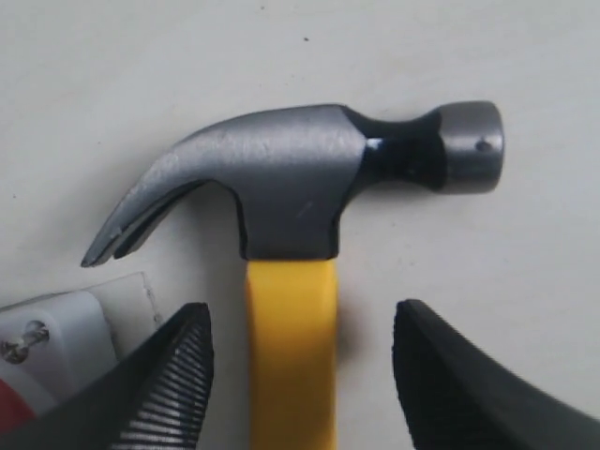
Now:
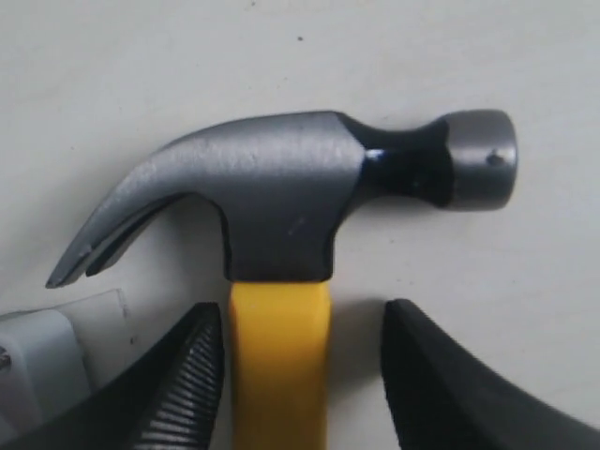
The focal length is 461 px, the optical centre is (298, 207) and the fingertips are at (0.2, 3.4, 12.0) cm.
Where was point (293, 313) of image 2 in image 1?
[303, 286]
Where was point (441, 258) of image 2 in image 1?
[437, 239]
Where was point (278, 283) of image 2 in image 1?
[289, 259]
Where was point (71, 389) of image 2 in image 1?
[101, 361]
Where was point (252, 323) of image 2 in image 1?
[266, 299]
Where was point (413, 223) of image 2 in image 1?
[412, 206]
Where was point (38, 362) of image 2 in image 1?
[73, 336]
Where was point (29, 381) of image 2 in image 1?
[65, 352]
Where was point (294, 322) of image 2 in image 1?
[304, 293]
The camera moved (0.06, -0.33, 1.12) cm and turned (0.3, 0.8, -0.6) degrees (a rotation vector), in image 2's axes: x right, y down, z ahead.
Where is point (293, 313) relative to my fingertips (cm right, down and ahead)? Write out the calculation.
In image 1: (303, 286)
Lens distortion: small
With the camera's turn undone = (303, 286) rotated by (-0.3, -0.8, 0.6) degrees = (296, 288)
Shift in y = 288 - 313 = -25 px
Pixels from centre = 288 - 207 = 81 px
Depth = (focal length * move down - pixels from centre * move ahead) / shift = (461 * (-0.33) - 81 * 1.12) / (-25) = (-152.13 - 90.72) / (-25) = -242.85 / (-25) = 9.7 cm
Right of the camera = (x - centre x) * depth / focal length = (293 - 298) * 9.7 / 461 = -0.1 cm
Down from the camera = (y - centre y) * depth / focal length = (313 - 207) * 9.7 / 461 = 2.2 cm
Offset = (right, down, depth) - fingertips = (-0.1, 2.2, 9.7) - (0.2, 3.4, 12.0) = (-0.3, -1.2, -2.3) cm
Is that point where the fingertips would close? no
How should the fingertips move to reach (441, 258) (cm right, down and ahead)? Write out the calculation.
In image 1: (437, 239)
Lens distortion: small
With the camera's turn undone = (437, 239) rotated by (-0.3, -0.8, 0.6) degrees = (430, 243)
Shift in y = 243 - 258 = -15 px
Pixels from centre = 243 - 207 = 36 px
Depth = (focal length * move down - pixels from centre * move ahead) / shift = (461 * (-0.33) - 36 * 1.12) / (-15) = (-152.13 - 40.32) / (-15) = -192.45 / (-15) = 12.8 cm
Right of the camera = (x - centre x) * depth / focal length = (441 - 298) * 12.8 / 461 = 4.0 cm
Down from the camera = (y - centre y) * depth / focal length = (258 - 207) * 12.8 / 461 = 1.4 cm
Offset = (right, down, depth) - fingertips = (4.0, 1.4, 12.8) - (0.2, 3.4, 12.0) = (3.8, -2.0, 0.8) cm
Is that point where the fingertips would close? maybe
